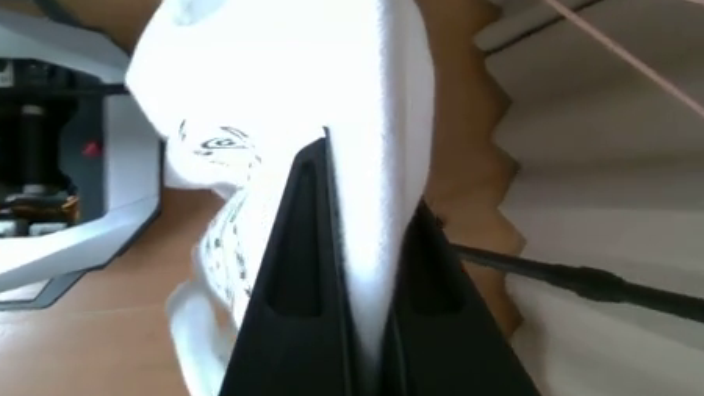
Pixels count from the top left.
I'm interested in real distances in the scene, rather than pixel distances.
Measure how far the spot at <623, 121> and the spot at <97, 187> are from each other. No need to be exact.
Approx. 41 inches.
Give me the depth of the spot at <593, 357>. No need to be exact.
Approx. 50 inches.
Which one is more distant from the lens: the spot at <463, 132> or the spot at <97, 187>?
The spot at <463, 132>.
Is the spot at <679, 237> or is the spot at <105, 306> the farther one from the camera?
The spot at <105, 306>.
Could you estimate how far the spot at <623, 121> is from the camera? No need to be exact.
Approx. 40 inches.
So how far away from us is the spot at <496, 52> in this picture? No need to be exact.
Approx. 51 inches.
